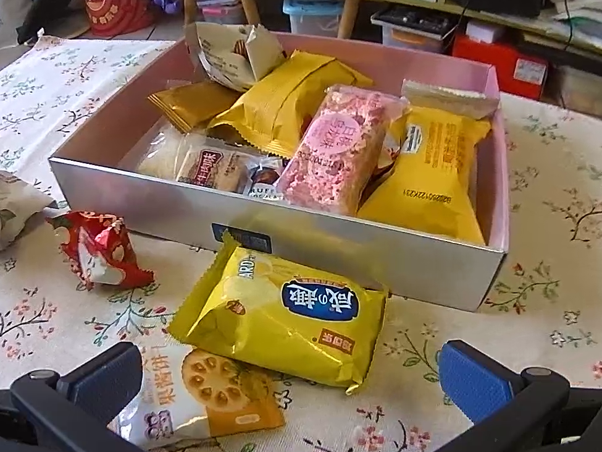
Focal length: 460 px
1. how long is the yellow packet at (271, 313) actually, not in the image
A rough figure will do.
82 mm
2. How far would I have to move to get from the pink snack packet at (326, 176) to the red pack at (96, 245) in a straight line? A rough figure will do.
119 mm
